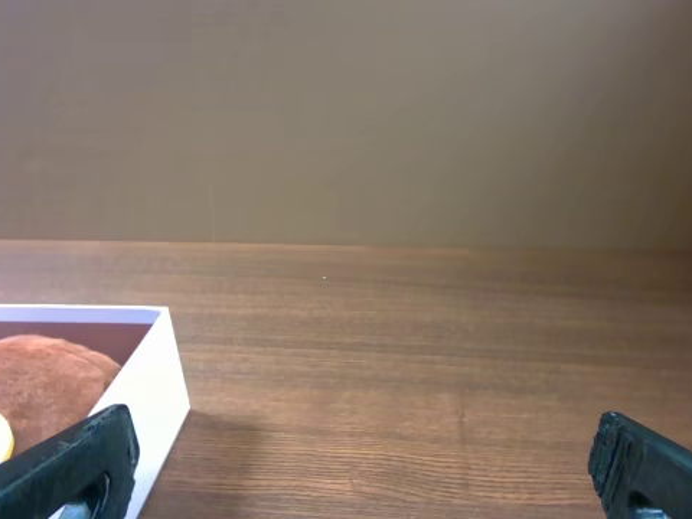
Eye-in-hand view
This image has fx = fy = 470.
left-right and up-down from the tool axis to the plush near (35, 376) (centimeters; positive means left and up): 19.4, -10.1
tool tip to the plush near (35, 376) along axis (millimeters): 140
